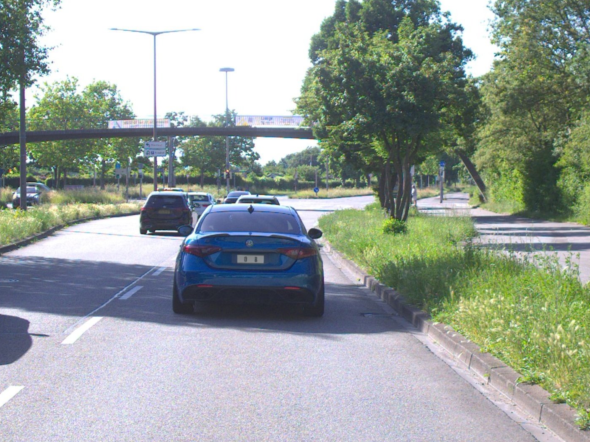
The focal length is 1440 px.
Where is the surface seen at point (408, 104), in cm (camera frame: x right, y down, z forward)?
(302, -309, 3828)

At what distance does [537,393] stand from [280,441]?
2.34 metres

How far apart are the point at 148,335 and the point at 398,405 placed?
5.17 metres

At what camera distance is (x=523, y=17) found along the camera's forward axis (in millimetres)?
68121

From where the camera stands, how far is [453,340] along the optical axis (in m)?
14.9

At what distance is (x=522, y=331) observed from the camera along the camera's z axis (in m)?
12.8

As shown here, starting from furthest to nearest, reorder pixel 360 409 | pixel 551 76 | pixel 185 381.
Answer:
pixel 551 76, pixel 185 381, pixel 360 409

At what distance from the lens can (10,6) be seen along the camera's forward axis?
102 ft

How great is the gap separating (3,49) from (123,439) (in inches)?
854

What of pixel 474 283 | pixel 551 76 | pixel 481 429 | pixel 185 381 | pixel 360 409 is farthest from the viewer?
pixel 551 76

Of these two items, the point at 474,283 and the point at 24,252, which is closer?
the point at 474,283

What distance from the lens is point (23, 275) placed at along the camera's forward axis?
25.2 m

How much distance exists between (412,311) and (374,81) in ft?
70.7

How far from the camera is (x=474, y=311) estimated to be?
1419 cm

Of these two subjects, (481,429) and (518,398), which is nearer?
(481,429)

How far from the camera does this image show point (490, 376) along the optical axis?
12.1 m

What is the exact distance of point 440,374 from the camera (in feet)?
40.9

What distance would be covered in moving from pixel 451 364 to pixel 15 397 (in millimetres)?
4357

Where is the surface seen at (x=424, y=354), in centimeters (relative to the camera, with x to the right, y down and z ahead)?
(126, 130, 1406)

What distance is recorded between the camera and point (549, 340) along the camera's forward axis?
11.2m

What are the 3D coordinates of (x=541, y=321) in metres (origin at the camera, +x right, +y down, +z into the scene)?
(1.95, 0.79, 11.38)

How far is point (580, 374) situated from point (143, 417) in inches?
124
